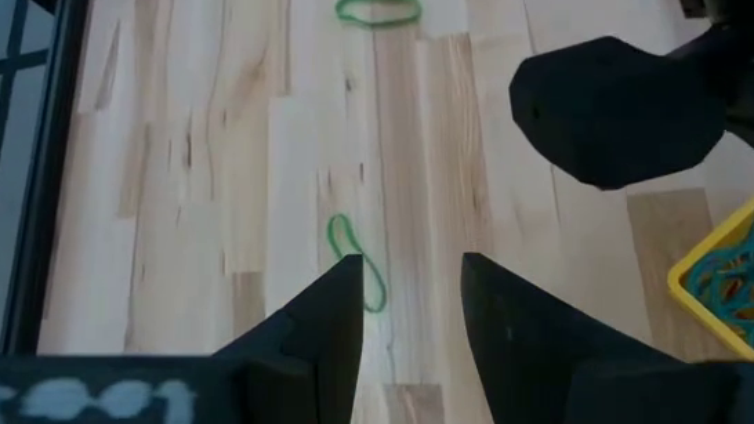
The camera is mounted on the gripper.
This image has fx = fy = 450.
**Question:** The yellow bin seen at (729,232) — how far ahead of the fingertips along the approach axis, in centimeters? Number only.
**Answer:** 11.8

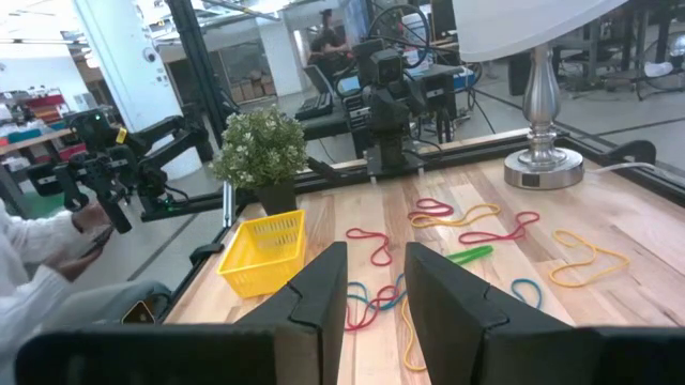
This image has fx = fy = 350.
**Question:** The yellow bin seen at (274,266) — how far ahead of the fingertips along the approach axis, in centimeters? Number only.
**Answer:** 29.4

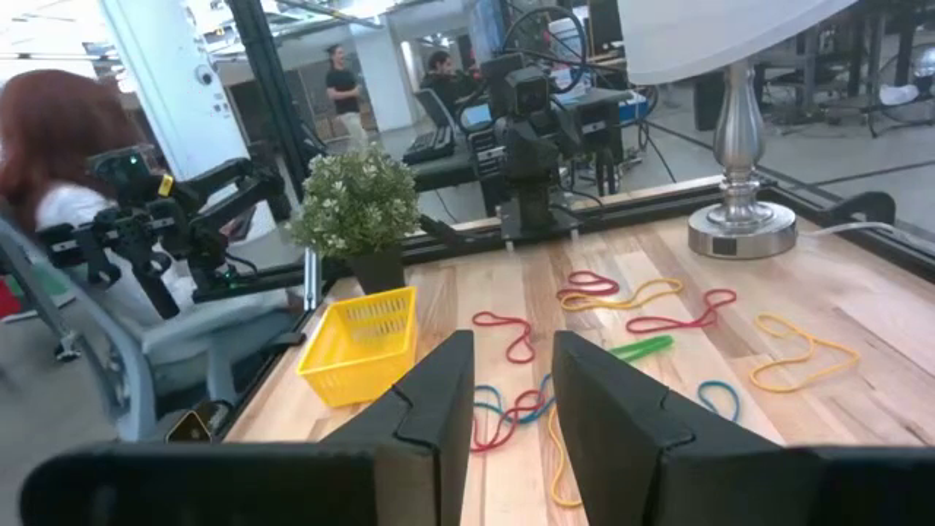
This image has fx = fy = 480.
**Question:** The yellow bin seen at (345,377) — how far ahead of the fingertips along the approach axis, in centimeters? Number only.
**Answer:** 29.5

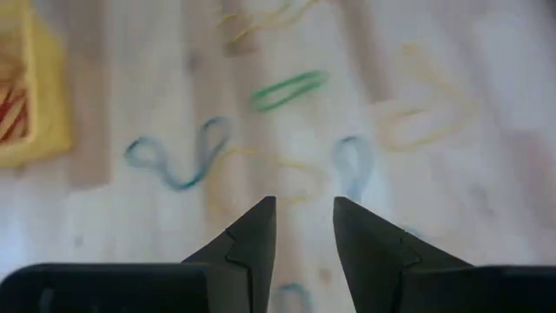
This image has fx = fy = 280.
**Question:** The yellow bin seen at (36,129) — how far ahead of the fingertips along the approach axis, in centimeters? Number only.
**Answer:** 12.9

